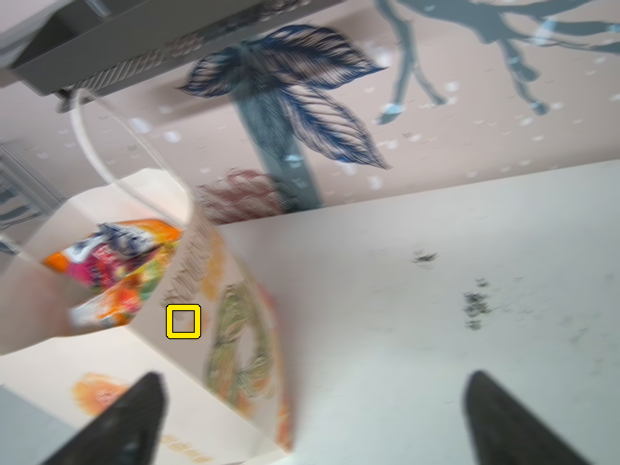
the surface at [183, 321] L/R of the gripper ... Left.
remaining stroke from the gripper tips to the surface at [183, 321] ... 98 mm.
